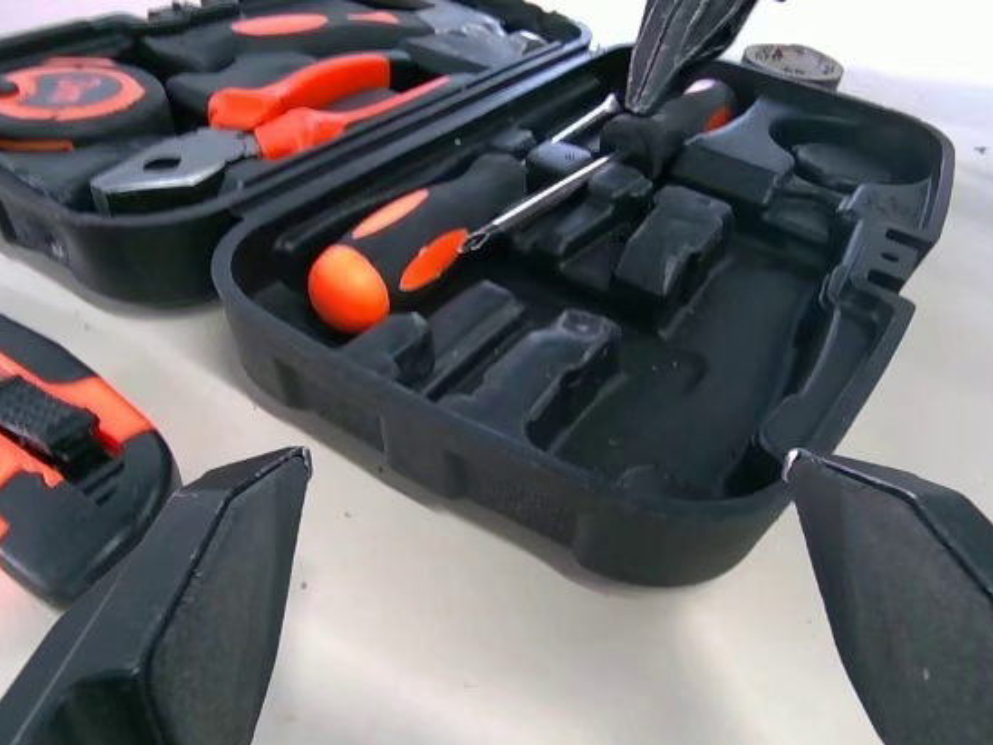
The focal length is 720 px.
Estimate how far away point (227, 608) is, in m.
0.072
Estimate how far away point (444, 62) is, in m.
0.279
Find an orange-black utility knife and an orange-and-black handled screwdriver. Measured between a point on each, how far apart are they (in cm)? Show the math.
Orange-black utility knife: at (44, 463), depth ≈ 13.3 cm
Orange-and-black handled screwdriver: at (374, 272), depth ≈ 16.9 cm
Offset across the image ≈ 7.1 cm
Depth offset = 16.9 - 13.3 = 3.6 cm
Straight-line distance = √(offset across the image² + depth offset²) = √(7.1² + 3.6²) = 8.0 cm
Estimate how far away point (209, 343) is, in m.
0.182
